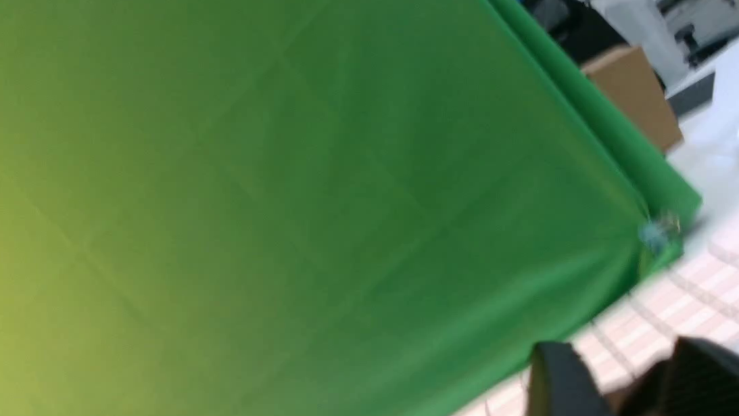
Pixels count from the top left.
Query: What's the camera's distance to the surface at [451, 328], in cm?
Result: Somewhere near 65.3 centimetres.
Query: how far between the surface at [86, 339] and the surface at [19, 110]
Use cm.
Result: I get 24.5 centimetres.
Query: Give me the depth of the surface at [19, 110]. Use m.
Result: Estimated at 0.627 metres.
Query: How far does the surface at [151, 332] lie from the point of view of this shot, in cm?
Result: Somewhere near 65.7 centimetres.
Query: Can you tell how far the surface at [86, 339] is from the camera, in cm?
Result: The surface at [86, 339] sits about 65.9 centimetres away.
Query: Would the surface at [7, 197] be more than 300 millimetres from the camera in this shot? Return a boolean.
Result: True
